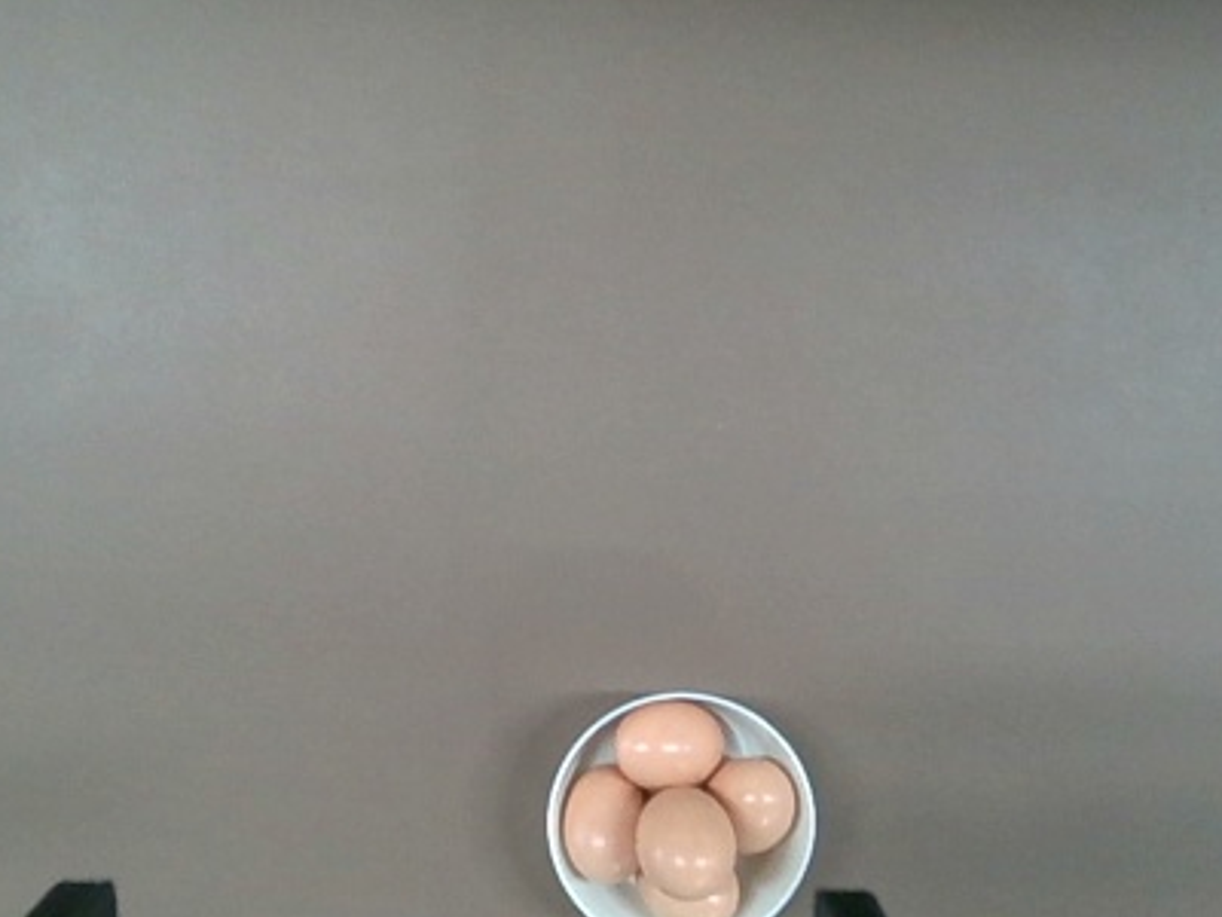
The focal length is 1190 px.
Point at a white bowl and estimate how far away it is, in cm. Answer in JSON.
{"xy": [774, 875], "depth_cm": 53.6}
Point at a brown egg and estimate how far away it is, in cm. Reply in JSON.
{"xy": [685, 839], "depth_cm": 50.2}
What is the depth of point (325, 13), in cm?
55.4
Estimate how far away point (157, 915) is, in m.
0.577
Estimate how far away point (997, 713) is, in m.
0.568
